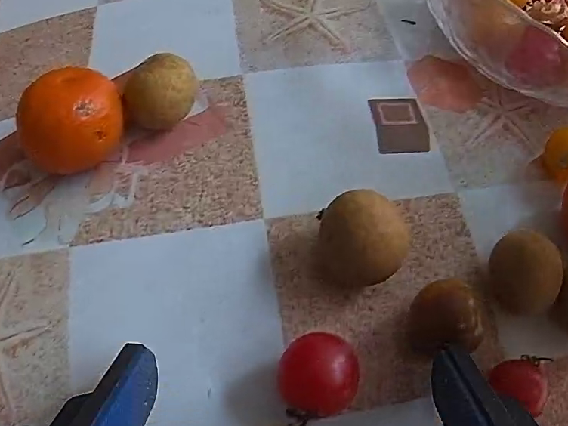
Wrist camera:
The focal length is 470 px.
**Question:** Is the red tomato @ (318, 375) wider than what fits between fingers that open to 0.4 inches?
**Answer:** yes

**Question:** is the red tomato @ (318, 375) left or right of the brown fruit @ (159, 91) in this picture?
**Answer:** right

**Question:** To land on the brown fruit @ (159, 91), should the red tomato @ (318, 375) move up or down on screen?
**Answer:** up

